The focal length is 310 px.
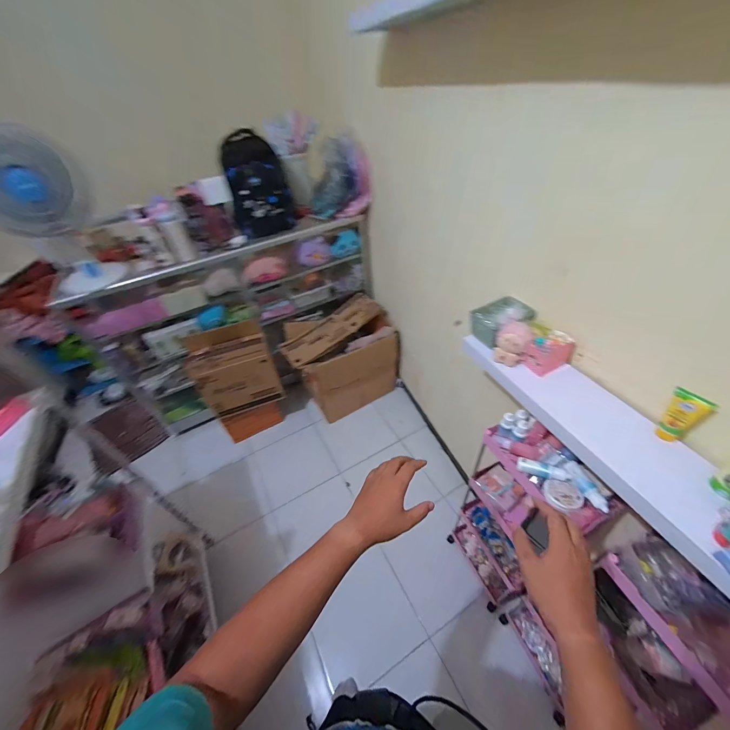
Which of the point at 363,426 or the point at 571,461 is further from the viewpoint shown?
the point at 363,426

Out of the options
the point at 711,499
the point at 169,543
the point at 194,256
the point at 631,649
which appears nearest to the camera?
the point at 711,499

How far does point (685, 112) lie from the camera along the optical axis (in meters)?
0.700

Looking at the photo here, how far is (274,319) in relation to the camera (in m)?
1.815

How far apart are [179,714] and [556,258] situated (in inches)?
48.02

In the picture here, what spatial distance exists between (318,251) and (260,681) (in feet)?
5.691

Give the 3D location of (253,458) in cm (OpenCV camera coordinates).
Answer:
(-67.0, 56.2, 185.5)

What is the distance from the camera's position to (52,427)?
1.709 m

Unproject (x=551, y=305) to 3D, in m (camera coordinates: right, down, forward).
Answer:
(0.606, -0.194, 0.998)

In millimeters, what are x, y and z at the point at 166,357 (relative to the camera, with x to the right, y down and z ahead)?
(-1059, -42, 1644)

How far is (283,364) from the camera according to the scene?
6.183 feet

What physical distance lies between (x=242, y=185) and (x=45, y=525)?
1.442 metres

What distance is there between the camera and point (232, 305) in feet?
5.579

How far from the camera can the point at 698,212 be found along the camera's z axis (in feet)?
2.400

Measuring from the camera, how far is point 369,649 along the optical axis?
127.5cm

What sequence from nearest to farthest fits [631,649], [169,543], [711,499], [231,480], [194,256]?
[711,499]
[631,649]
[169,543]
[194,256]
[231,480]

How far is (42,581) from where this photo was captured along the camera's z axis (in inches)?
33.83

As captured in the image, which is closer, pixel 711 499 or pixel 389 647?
pixel 711 499

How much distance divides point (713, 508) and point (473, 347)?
0.557 m

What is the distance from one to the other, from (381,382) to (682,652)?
1.573 meters

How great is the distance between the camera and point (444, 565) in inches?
53.34

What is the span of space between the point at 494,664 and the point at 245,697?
1218mm

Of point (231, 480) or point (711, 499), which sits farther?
point (231, 480)
